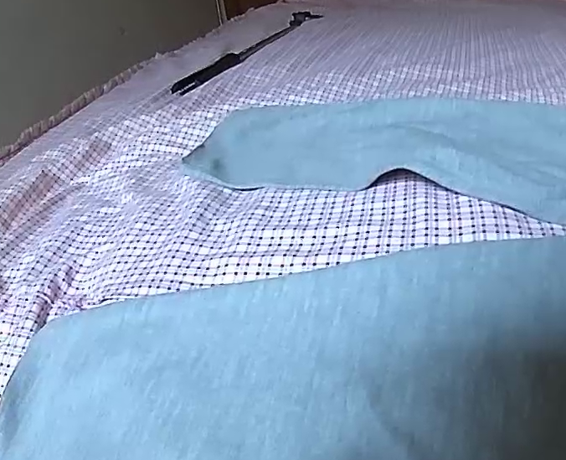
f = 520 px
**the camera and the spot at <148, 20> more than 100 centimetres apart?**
yes

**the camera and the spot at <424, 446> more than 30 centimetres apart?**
no

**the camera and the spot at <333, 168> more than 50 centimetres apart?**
no

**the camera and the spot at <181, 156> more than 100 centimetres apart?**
no

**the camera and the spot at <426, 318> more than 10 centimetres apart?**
yes

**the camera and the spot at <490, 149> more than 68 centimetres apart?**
no

